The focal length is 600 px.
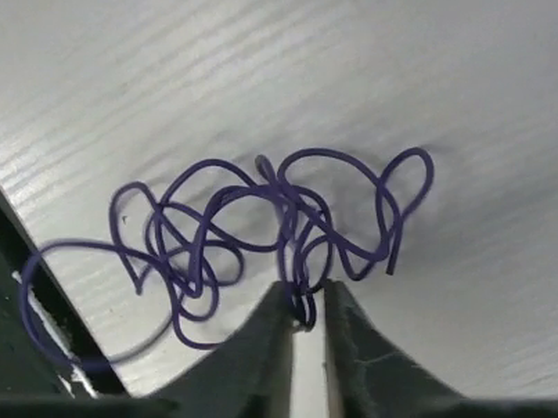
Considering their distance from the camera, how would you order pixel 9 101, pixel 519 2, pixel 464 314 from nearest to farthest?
pixel 519 2 < pixel 464 314 < pixel 9 101

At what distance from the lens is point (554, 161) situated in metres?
0.138

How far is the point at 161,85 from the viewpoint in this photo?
0.161 meters

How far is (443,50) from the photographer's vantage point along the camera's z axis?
138 mm

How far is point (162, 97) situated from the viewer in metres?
0.162

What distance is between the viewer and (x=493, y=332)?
15.3 centimetres

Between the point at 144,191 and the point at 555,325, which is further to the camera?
the point at 144,191

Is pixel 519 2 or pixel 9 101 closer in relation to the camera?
pixel 519 2

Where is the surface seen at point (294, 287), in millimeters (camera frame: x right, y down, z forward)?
(4, 19, 142)

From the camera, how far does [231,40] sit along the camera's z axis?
152mm

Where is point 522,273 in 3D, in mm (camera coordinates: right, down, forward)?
(62, 16, 147)

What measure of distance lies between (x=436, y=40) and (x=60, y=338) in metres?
0.144

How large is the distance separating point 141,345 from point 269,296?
73 millimetres

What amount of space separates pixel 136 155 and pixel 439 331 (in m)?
0.096

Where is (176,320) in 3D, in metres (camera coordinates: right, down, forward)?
(-0.030, 0.033, 0.180)

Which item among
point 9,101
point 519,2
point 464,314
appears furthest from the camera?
point 9,101

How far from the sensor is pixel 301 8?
14.5 centimetres

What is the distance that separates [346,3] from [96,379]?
13.8 cm

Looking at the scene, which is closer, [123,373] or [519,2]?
[519,2]

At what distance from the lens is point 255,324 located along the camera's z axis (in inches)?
4.35

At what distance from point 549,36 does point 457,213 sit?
4.6 cm

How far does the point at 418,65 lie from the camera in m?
0.141

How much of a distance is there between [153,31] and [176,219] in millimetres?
51
